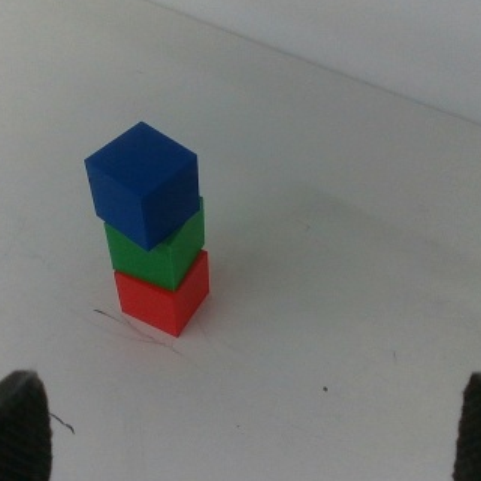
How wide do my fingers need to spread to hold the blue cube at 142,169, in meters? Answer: 0.073 m
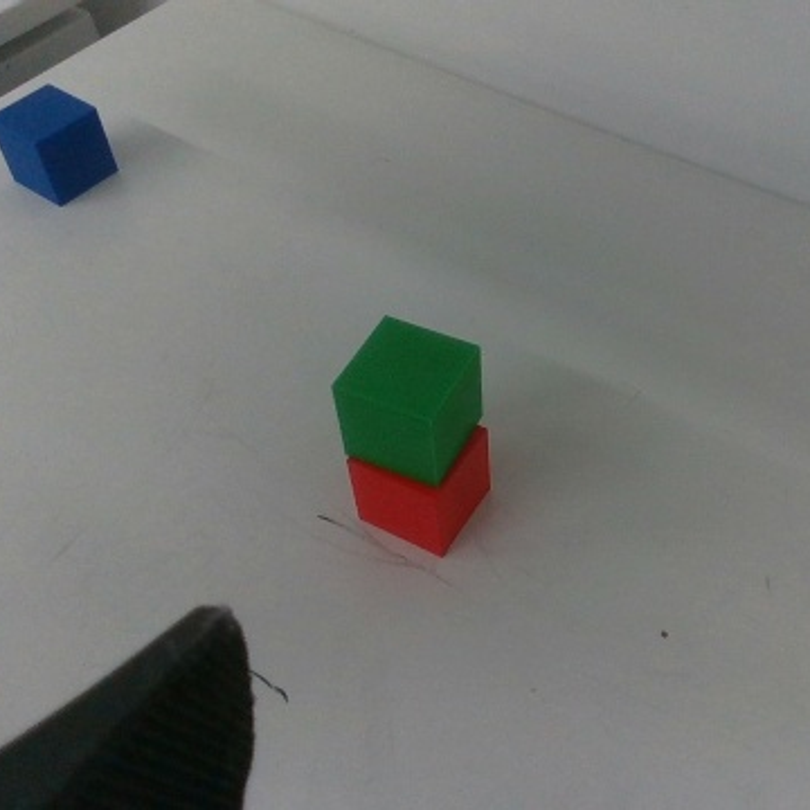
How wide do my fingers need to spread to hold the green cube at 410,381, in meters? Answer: 0.070 m
